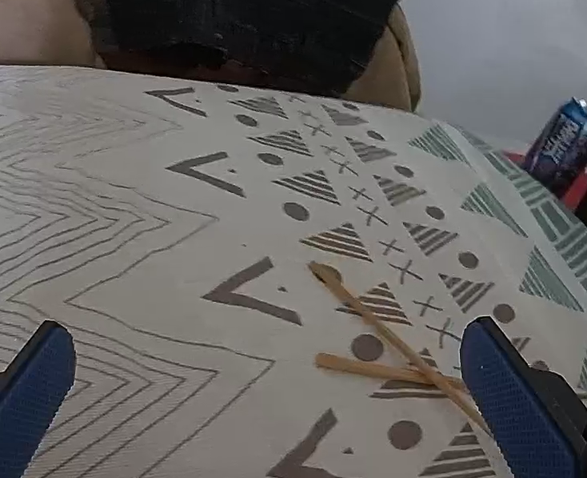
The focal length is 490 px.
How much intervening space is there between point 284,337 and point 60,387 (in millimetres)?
132

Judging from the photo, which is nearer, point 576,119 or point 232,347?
point 232,347

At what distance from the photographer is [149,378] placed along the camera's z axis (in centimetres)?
18.0

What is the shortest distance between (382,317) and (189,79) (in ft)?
0.848

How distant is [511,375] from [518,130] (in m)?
1.065

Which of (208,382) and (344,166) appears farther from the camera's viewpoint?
(344,166)

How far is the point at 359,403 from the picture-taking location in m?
0.212

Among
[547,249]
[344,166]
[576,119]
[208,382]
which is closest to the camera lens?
[208,382]

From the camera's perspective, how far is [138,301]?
0.662 feet

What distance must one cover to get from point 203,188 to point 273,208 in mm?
42

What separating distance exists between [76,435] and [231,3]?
1.138 feet

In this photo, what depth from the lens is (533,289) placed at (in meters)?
0.338

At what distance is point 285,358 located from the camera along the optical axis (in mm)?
213

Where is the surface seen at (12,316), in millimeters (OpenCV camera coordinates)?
(-110, 33, 170)

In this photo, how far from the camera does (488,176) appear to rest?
0.445m

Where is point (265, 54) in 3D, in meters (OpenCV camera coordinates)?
(-0.024, -0.163, 0.415)

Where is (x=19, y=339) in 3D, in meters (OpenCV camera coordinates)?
(-0.103, 0.041, 0.165)

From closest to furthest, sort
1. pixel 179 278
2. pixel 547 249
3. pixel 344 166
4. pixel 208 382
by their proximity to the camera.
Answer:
pixel 208 382 < pixel 179 278 < pixel 344 166 < pixel 547 249

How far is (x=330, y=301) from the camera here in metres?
0.249

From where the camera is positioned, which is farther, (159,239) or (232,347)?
(159,239)

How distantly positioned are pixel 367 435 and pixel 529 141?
976mm

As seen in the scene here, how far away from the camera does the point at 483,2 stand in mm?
1038

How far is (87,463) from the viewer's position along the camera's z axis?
145mm
